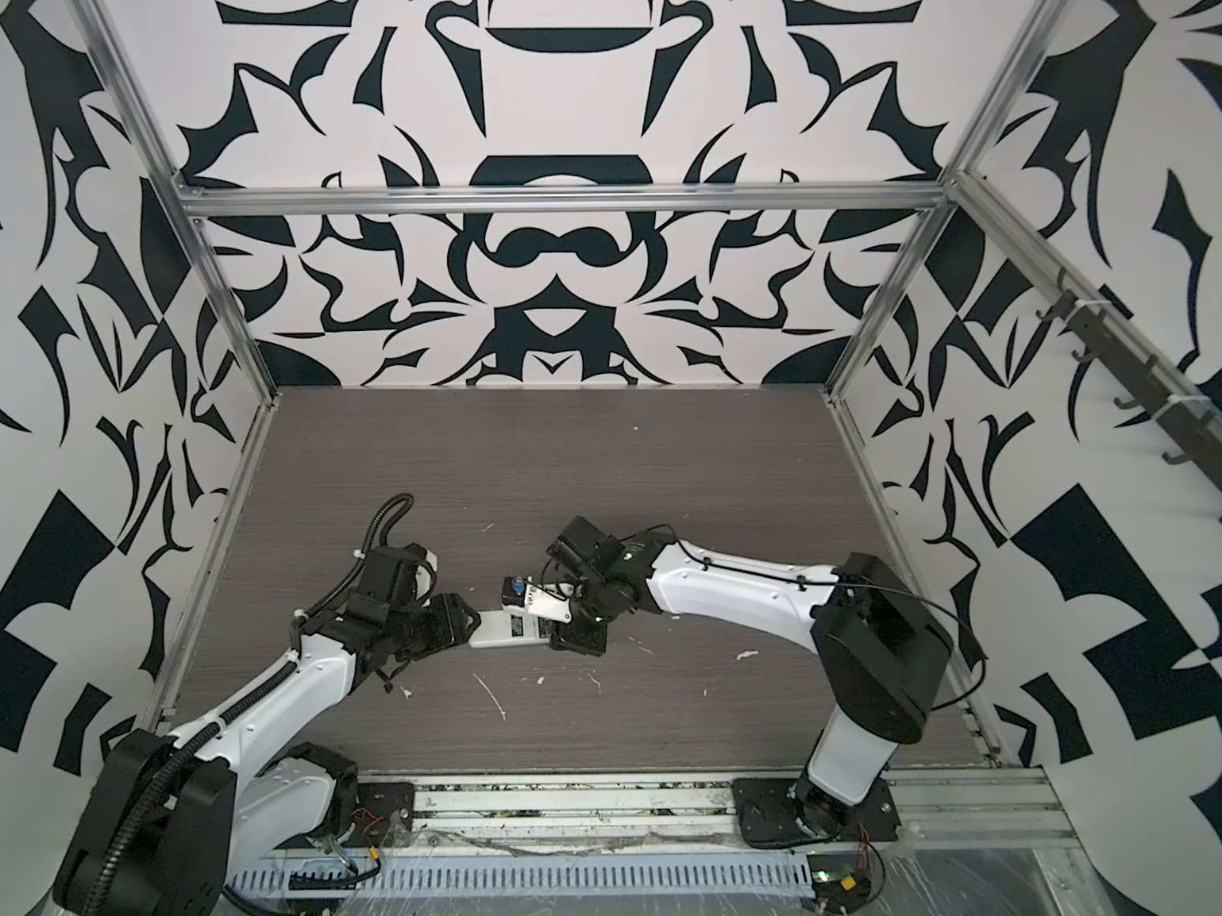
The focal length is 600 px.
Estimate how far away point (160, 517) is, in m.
0.940
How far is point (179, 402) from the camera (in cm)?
97.8
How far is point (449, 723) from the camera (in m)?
0.837
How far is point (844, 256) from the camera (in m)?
1.047
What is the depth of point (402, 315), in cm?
113.5
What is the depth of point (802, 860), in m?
0.728
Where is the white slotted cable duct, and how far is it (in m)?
(758, 871), 0.723 m
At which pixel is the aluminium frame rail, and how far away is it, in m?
(579, 201), 0.935 m
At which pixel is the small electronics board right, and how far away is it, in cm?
(842, 881), 71.9 cm
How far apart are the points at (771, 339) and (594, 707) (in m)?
0.773
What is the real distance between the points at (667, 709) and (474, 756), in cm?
27.3
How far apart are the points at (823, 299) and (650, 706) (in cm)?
78.7
